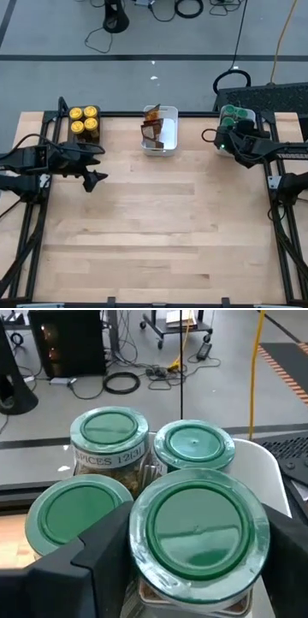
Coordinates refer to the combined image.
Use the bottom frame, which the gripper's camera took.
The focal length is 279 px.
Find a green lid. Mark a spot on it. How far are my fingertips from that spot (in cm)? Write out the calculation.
Where the fingertips would meet: at (194, 511), depth ≈ 10.9 cm
Green lid: at (198, 527), depth ≈ 8.6 cm
Ahead = object depth − fingertip depth = 8.6 − 10.9 = -2.3 cm
Right of the fingertips ≈ -0.1 cm
Down from the fingertips ≈ 0.1 cm
Distance = √(ahead² + right² + down²) = √((-2.3)² + (-0.1)² + 0.1²) = 2.3 cm
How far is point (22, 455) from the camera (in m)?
1.52
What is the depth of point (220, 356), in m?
2.66
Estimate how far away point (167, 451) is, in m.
0.15
